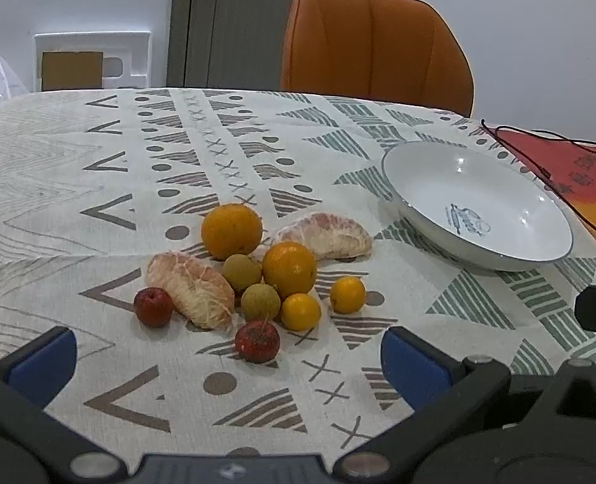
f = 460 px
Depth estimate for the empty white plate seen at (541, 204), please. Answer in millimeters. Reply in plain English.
Somewhere near 448 millimeters.
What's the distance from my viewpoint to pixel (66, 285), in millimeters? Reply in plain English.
The depth is 274 millimeters.
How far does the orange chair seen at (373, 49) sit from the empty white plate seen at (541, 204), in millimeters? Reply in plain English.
Around 600 millimeters.
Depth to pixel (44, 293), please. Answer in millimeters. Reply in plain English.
Approximately 263 millimeters.
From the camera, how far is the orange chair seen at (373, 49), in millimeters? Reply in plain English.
It's about 913 millimeters away.
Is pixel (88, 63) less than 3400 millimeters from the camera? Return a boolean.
true
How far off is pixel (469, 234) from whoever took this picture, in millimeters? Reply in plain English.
Estimated at 420 millimeters.
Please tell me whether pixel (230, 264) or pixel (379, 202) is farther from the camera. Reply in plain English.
Pixel (379, 202).
